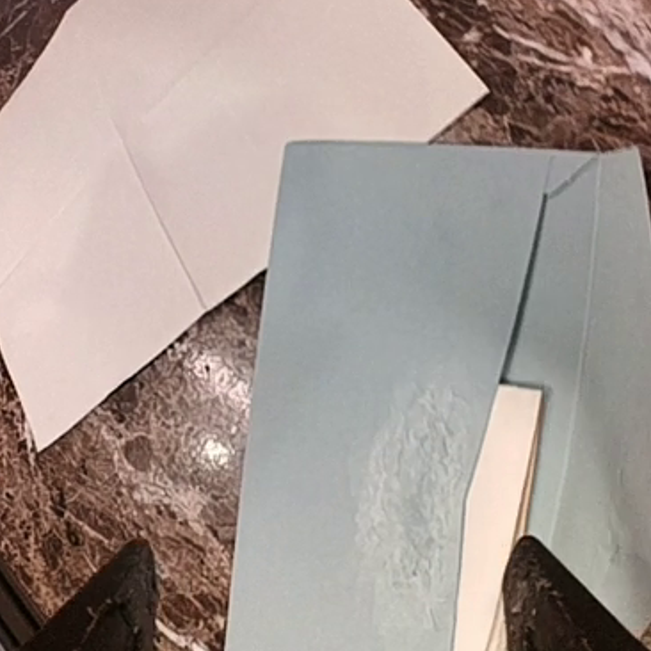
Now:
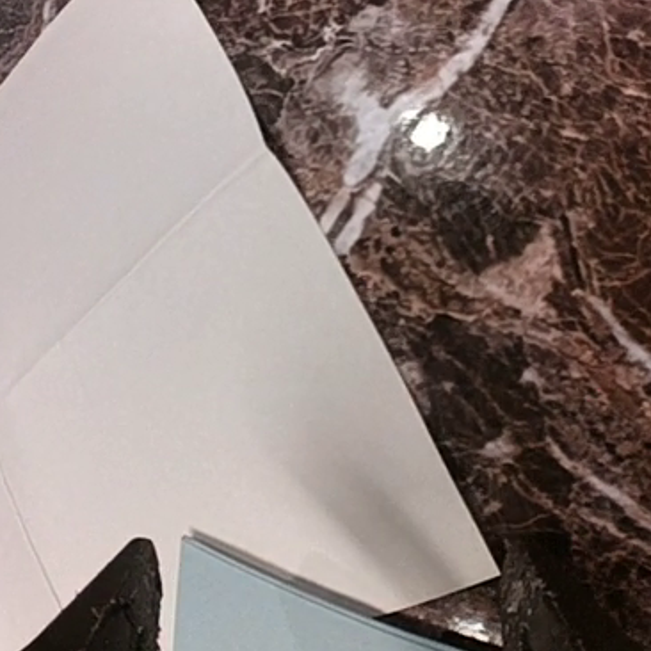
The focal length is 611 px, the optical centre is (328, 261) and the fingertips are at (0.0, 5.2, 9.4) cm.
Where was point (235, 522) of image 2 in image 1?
[323, 119]
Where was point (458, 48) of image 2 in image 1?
out of view
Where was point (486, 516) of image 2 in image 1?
[471, 69]
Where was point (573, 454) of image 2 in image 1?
[508, 30]
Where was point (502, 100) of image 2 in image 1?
out of view
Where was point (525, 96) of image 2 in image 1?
out of view
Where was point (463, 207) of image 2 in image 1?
out of view
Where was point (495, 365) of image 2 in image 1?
[463, 1]
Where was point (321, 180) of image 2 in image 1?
out of view
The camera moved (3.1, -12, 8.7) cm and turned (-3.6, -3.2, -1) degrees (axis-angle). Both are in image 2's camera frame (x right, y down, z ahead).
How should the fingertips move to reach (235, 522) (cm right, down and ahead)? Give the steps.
Same point in image 1: (323, 119)
Lens distortion: significant, but it mostly cancels in the depth
With the camera's turn undone = (323, 119) rotated by (3.6, 3.2, 1) degrees = (360, 78)
Shift in y = 78 − 522 = -444 px
Pixels from centre = 78 − 261 = -183 px
Depth = (focal length × move down − pixels from centre × move ahead) ÷ shift = (611 × (-12) − (-183) × 8.7) ÷ (-444) = (-7332 − (-1592.1)) ÷ (-444) = -5739.9 ÷ (-444) = 12.9 cm
Right of the camera ≈ -2.1 cm
Down from the camera ≈ 5.9 cm
Offset = (right, down, depth) − fingertips = (-2.1, 5.9, 12.9) − (0.0, 5.2, 9.4) = (-2.1, 0.7, 3.5) cm
Between the fingers? no
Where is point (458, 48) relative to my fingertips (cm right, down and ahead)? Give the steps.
Same point in image 1: out of view, so can't triangulate
Estimated depth ≈ 10.7 cm
Right of the camera ≈ 2.4 cm
Down from the camera ≈ -3.9 cm
Offset = (right, down, depth) − fingertips = (2.4, -3.9, 10.7) − (0.0, 5.2, 9.4) = (2.4, -9.1, 1.3) cm
Between the fingers? no
